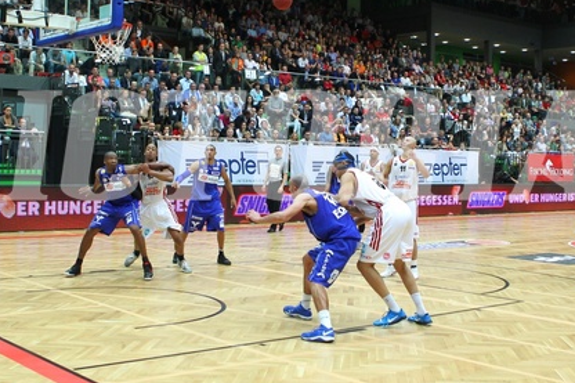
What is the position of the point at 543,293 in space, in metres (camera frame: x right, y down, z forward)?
(3.66, 1.46, 11.17)

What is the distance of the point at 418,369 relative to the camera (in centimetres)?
692

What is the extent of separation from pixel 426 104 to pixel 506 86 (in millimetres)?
12031

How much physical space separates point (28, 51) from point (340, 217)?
12495mm

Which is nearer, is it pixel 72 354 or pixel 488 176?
pixel 72 354

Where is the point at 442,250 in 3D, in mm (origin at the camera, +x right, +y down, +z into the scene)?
(3287, 1252, 16520)

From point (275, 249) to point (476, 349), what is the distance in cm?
898

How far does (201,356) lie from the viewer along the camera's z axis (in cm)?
727

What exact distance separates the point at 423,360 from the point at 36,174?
1325cm

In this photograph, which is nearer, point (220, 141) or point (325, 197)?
point (325, 197)

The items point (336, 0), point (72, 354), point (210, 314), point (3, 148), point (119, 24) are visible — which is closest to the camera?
point (72, 354)

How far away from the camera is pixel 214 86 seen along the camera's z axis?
22.0 metres

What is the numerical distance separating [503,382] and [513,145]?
24584 millimetres

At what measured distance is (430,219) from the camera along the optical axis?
25649 mm

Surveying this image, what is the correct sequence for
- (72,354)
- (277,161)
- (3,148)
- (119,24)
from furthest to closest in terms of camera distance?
(277,161) > (3,148) > (119,24) > (72,354)

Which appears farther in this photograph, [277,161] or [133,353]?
[277,161]

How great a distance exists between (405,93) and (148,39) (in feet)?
30.7

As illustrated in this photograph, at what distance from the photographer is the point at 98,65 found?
63.7ft

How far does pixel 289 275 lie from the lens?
12.6m

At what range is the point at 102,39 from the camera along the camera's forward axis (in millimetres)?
16001

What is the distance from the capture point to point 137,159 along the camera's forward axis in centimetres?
1906

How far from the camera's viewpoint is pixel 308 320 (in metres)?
9.06

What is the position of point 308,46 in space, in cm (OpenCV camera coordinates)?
(87, -589, 3137)
